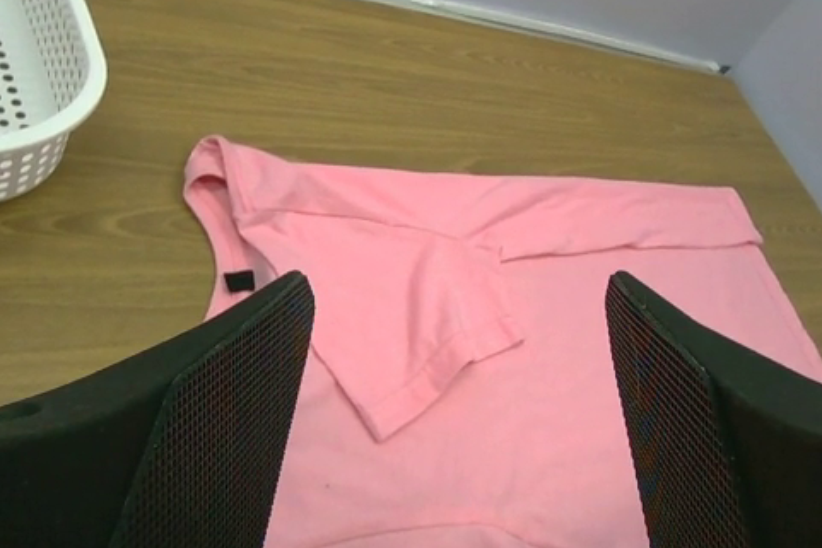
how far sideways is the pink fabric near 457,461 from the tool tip Maybe 0.5 in to the left.
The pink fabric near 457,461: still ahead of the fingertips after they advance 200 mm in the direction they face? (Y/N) N.
